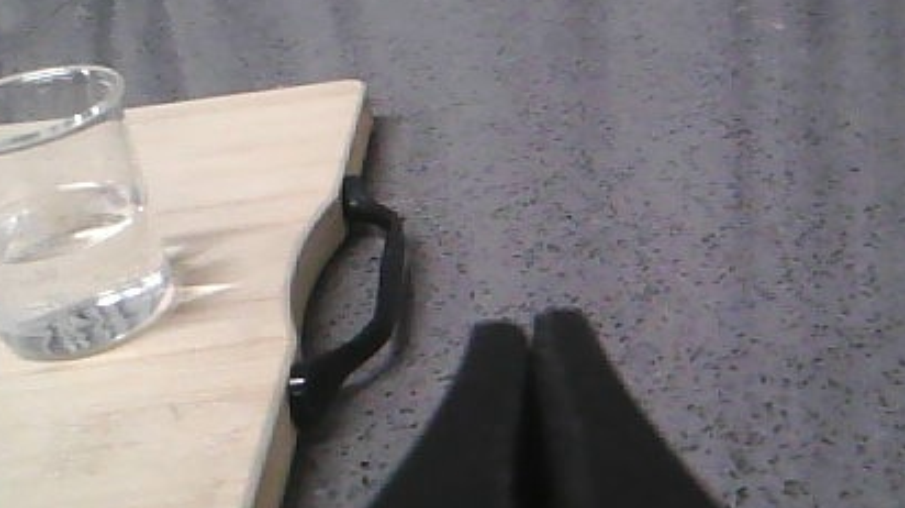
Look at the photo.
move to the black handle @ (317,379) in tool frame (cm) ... left by 5.1, down by 8.2 and forward by 12.0
